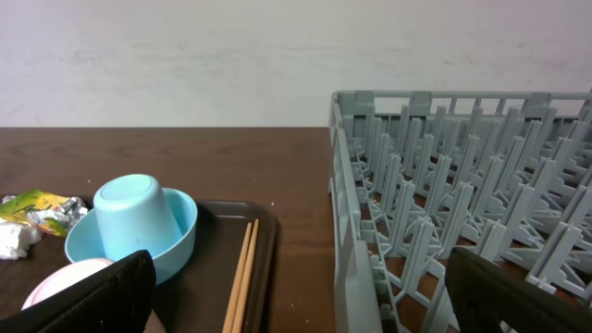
**Swiping the light-blue cup at <139, 227> away from the gripper: right or left, from the camera's view?**
Left

**Measured horizontally, which side edge of the photo is a longer distance from the light-blue cup at <139, 227>: left or right?**
Right

**After spinning the image a full circle, would the shallow black tray at <191, 296> lie left or right of centre?**
Left

